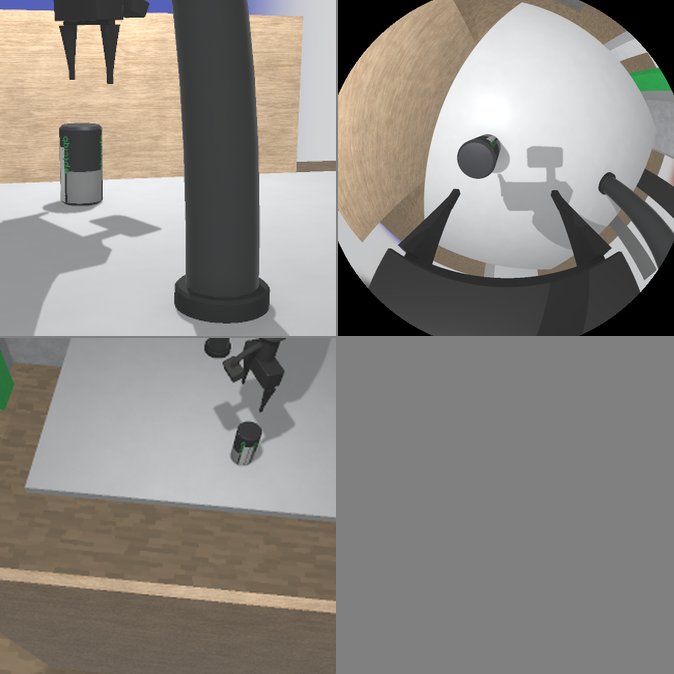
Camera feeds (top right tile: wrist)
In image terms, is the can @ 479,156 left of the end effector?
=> Yes
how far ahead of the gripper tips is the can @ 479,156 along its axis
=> 0.071 metres from the fingertips.
